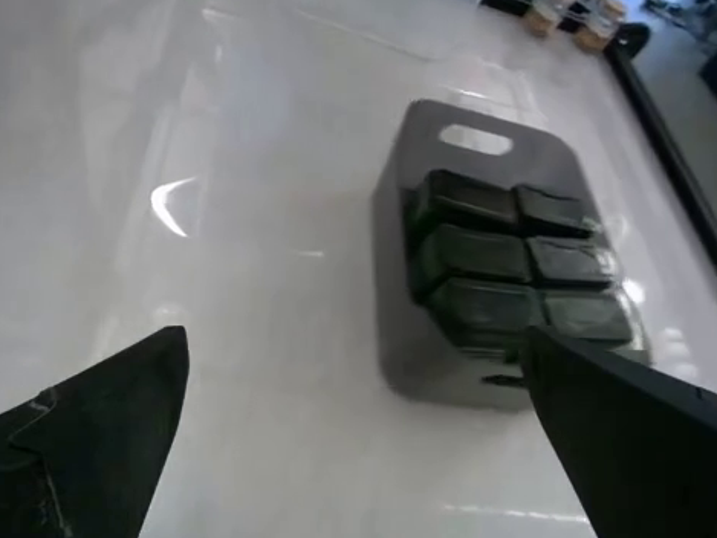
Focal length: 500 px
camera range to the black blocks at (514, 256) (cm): 29.1
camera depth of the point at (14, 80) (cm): 33.8
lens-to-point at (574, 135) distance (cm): 55.5
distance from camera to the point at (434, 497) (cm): 29.0
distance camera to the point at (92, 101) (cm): 35.2
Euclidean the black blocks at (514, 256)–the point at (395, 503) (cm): 15.5
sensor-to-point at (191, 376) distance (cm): 27.6
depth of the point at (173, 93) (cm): 38.5
